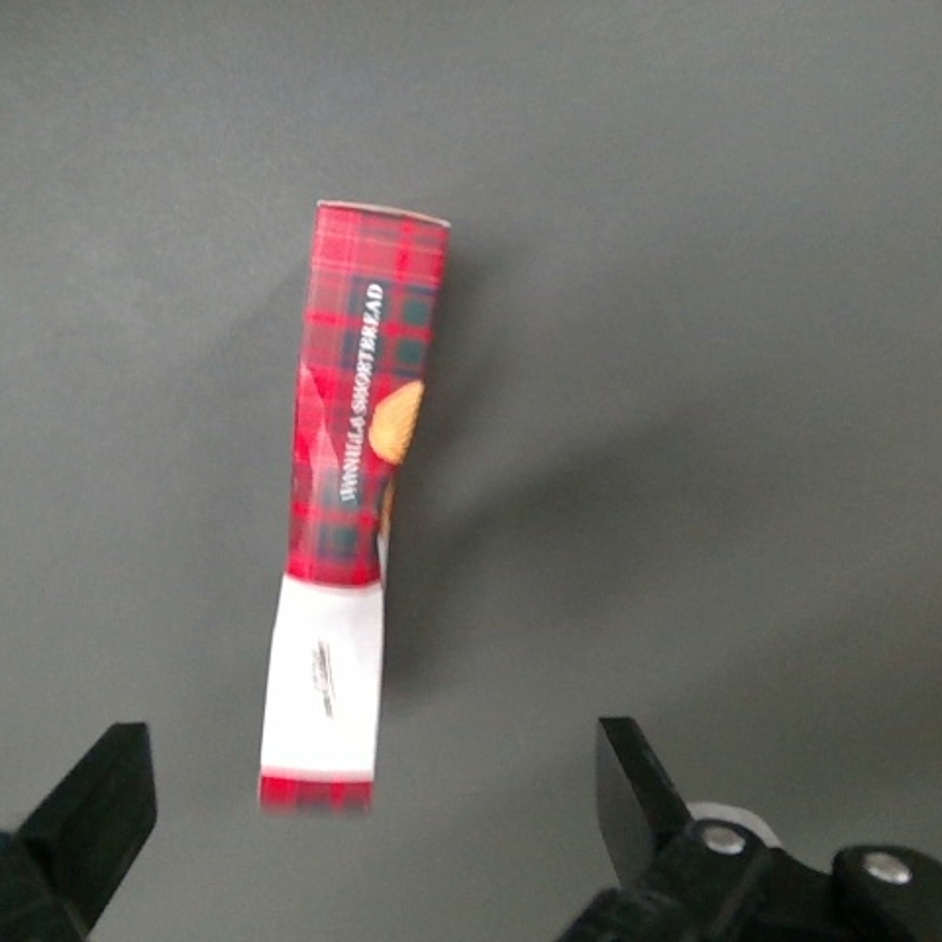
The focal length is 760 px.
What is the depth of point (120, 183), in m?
0.305
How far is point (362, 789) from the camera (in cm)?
27.7
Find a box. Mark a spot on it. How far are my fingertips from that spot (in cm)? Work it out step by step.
Where the fingertips would meet: at (369, 725), depth ≈ 16.3 cm
Box: at (354, 473), depth ≈ 25.2 cm
Ahead = object depth − fingertip depth = 25.2 − 16.3 = 8.9 cm
Right of the fingertips ≈ -1.1 cm
Down from the fingertips ≈ -5.5 cm
Distance = √(ahead² + right² + down²) = √(8.9² + (-1.1)² + (-5.5)²) = 10.5 cm
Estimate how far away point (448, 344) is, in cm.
33.4
